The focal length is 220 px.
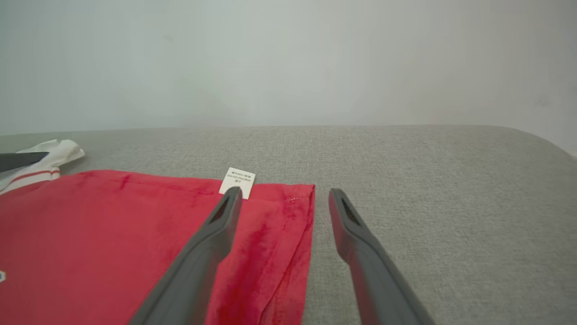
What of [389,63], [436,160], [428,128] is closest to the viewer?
[436,160]

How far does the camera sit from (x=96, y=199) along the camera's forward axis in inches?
7.33

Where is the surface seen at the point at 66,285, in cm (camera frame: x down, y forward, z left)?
(6.9, 13.6, 14.5)

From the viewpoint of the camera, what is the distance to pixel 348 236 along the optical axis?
8.2cm

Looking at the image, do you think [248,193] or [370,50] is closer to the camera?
[248,193]

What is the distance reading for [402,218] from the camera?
6.85 inches

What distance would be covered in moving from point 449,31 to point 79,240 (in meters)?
0.641

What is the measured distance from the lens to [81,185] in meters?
0.193

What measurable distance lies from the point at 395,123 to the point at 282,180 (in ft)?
1.560

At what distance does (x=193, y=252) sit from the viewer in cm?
7.1

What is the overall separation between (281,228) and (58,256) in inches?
6.33

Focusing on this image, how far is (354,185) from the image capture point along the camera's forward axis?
20.4 cm

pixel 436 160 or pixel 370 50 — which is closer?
pixel 436 160

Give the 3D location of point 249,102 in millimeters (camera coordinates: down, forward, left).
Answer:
(-194, 552, 98)

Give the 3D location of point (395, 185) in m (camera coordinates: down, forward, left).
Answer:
(0.005, 0.203, -0.099)

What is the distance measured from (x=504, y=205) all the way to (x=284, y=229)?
19.1cm

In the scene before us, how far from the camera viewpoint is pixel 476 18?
40.2cm

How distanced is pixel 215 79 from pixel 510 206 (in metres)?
0.560

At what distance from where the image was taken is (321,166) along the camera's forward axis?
0.752 feet

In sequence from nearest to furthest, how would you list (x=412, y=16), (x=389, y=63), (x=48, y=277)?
(x=48, y=277) < (x=412, y=16) < (x=389, y=63)

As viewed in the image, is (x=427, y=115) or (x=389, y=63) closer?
(x=389, y=63)

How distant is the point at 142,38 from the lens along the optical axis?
1.540 ft

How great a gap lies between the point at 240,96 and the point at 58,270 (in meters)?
0.482
